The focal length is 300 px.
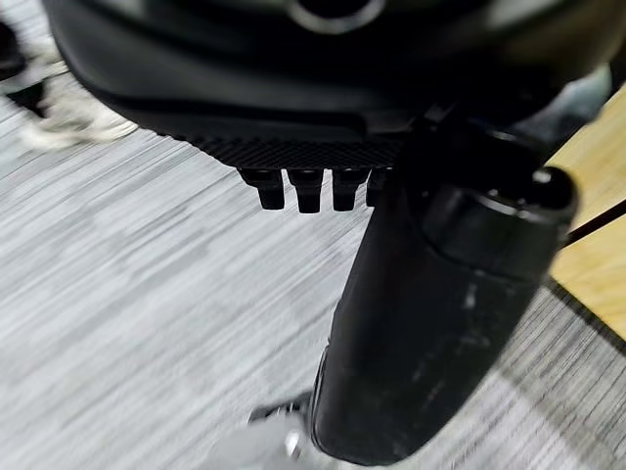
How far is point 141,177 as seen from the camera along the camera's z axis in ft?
2.830

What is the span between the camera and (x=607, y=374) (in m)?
0.618

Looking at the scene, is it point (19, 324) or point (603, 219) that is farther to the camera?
point (19, 324)

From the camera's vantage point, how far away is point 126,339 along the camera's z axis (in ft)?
2.210

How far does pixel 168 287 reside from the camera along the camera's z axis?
0.724m

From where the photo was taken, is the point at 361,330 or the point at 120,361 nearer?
the point at 361,330

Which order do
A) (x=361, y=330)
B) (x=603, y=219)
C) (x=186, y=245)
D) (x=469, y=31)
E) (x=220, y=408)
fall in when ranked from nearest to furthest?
(x=469, y=31) < (x=361, y=330) < (x=603, y=219) < (x=220, y=408) < (x=186, y=245)

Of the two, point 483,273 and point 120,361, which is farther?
point 120,361

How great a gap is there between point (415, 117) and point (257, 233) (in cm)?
75.1

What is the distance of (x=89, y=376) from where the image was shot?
2.101ft

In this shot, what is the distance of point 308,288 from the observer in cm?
70.8

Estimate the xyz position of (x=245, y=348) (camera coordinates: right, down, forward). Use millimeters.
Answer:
(-180, 220, 649)

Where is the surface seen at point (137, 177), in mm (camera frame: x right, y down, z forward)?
(-552, -199, 863)

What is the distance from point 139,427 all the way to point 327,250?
1.748ft

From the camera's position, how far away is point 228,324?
676 mm

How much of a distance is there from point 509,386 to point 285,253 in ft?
1.840

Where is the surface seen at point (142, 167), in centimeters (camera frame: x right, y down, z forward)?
(-54.5, -23.0, 87.5)

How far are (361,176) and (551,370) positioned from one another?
71.3 centimetres

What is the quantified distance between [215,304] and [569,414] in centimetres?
77.2

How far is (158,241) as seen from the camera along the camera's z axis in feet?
2.560

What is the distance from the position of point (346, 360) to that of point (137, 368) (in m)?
0.746

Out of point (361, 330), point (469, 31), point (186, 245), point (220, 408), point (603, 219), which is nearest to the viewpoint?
point (469, 31)

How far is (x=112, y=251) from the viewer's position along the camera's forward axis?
2.542 ft
